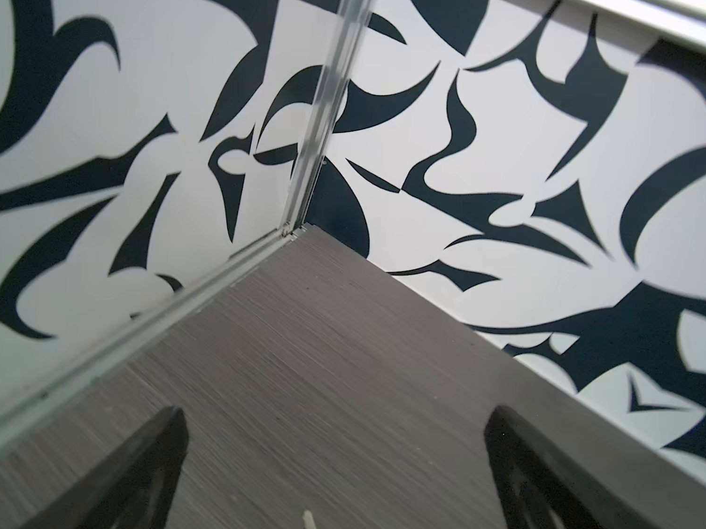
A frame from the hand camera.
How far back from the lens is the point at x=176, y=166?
I'd say 30.3 cm.
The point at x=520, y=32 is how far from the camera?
Around 37.5 cm.
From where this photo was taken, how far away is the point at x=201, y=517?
Approximately 22.8 cm.
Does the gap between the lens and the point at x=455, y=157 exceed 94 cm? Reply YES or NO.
NO
